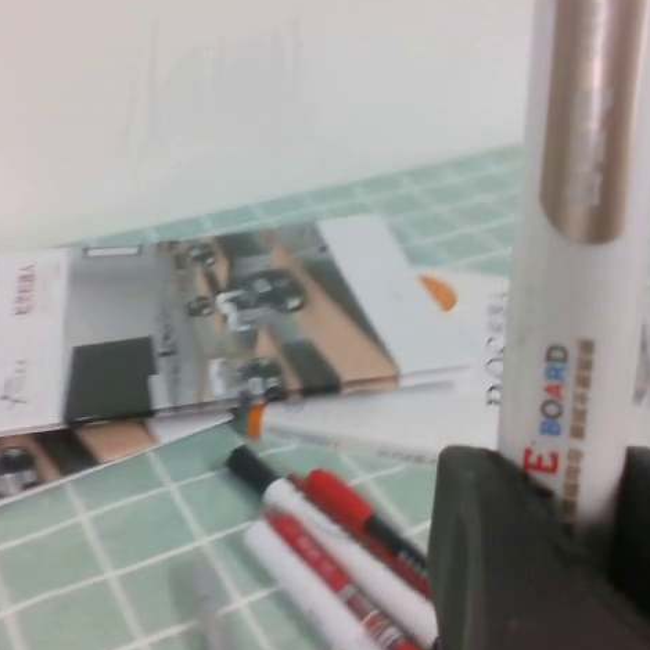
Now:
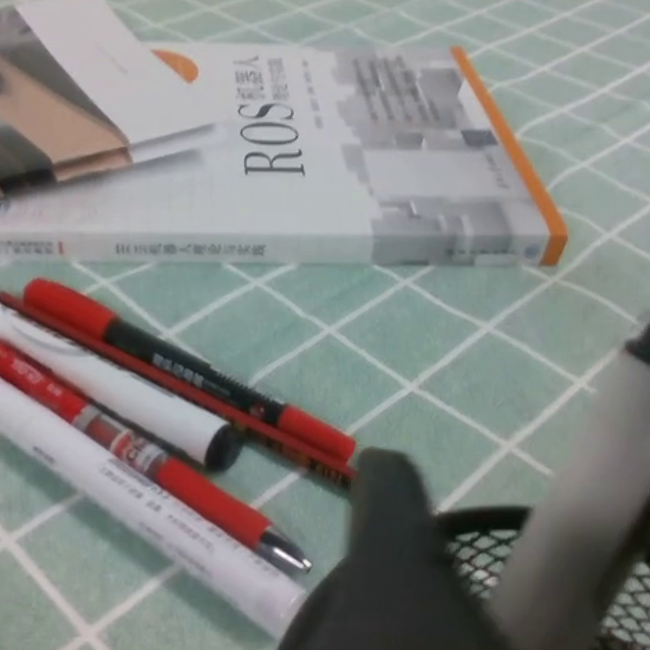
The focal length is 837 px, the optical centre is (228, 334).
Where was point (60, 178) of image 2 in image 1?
[344, 391]
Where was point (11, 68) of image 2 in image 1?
[313, 284]
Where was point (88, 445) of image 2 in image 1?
[347, 616]
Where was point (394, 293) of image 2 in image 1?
hidden
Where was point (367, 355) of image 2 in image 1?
hidden
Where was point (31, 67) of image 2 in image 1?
[327, 284]
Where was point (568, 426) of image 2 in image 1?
out of view
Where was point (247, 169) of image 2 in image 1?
[488, 402]
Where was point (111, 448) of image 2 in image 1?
[363, 622]
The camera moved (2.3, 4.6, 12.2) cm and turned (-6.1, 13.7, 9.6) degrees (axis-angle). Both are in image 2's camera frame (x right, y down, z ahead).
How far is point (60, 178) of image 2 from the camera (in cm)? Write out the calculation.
Same point in image 1: (344, 391)
Lens distortion: small
With the camera's turn undone = (344, 391) rotated by (6.1, -13.7, -9.6) degrees = (144, 298)
Parallax in y = 298 − 178 = 120 px
Pixels from centre = 298 − 334 = -36 px
Depth = (focal length × move down − pixels from centre × move ahead) ÷ parallax = (837 × 4.6 − (-36) × 12.2) ÷ 120 = (3850.2 − (-439.2)) ÷ 120 = 4289.4 ÷ 120 = 35.7 cm
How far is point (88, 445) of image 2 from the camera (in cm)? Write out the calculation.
Same point in image 1: (347, 616)
Lens distortion: small
With the camera's turn undone = (347, 616) rotated by (6.1, -13.7, -9.6) degrees = (182, 511)
Parallax in x = 182 − 88 = 94 px
Pixels from centre = 182 − 228 = -46 px
Depth = (focal length × move right − pixels from centre × move ahead) ÷ parallax = (837 × 2.3 − (-46) × 12.2) ÷ 94 = (1925.1 − (-561.2)) ÷ 94 = 2486.3 ÷ 94 = 26.5 cm
